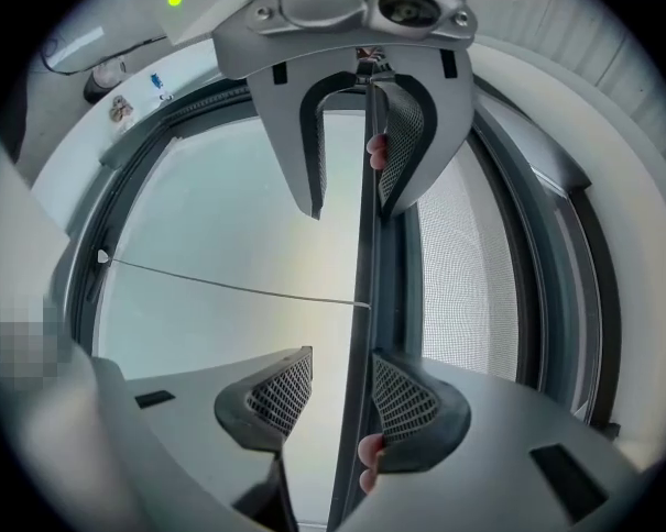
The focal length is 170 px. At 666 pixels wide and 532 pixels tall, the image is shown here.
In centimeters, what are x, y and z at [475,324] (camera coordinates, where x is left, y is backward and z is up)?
(-17.8, -16.2, -7.4)

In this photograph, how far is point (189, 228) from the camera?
0.723 ft

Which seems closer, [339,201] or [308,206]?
[308,206]

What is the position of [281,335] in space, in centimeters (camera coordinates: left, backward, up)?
(5.7, -17.0, -7.6)

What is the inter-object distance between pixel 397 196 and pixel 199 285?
251 mm

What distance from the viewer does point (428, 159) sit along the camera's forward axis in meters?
0.075

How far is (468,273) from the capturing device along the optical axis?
0.599ft

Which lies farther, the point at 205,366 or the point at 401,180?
the point at 205,366

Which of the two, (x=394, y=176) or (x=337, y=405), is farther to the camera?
(x=337, y=405)

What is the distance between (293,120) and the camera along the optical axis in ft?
0.217

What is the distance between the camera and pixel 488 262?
0.590 feet

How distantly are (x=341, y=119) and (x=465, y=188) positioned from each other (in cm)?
28.7

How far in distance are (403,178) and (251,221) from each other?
0.660ft

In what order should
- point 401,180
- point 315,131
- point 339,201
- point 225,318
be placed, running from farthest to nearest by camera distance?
point 339,201, point 225,318, point 401,180, point 315,131

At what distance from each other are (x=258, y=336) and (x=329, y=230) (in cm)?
15.3

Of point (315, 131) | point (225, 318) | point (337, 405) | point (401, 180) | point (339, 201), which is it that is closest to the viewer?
point (315, 131)

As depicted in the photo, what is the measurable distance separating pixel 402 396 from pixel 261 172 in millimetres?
325

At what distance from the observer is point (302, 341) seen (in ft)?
0.549

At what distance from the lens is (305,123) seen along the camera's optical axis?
0.222 feet

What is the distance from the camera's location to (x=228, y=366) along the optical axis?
0.159m

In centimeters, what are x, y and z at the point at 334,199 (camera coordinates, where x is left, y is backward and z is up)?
(-0.1, -22.2, 9.3)

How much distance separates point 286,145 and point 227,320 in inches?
7.58

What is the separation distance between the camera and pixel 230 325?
0.174 meters
